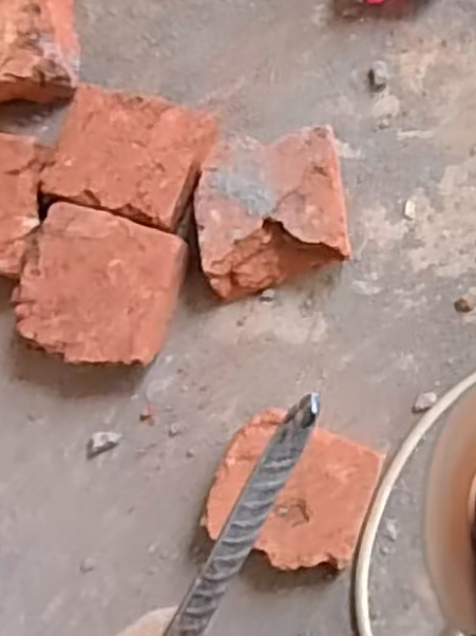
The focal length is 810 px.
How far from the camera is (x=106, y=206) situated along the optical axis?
591mm

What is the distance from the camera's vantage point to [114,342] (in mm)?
579

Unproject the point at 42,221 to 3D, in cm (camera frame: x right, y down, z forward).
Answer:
(-13.8, -7.1, 60.5)

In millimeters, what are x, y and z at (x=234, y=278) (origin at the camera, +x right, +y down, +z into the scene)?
(0, -30, 592)

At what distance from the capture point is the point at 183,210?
23.45 inches

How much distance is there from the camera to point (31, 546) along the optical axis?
0.620 meters

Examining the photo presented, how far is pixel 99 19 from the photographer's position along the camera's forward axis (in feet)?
2.162

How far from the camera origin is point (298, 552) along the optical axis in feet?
1.743

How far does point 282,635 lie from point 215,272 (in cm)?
25.3

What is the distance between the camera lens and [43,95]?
63.9 cm

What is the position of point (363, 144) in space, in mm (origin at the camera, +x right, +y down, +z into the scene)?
(98, -134, 609)

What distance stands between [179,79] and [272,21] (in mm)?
88

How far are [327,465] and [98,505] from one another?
0.593 feet

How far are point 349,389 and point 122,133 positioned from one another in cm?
24.9

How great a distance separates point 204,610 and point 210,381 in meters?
0.258

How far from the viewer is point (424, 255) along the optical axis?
59.1 centimetres

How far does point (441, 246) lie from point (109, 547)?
1.064ft

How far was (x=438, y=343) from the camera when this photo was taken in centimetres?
57.8
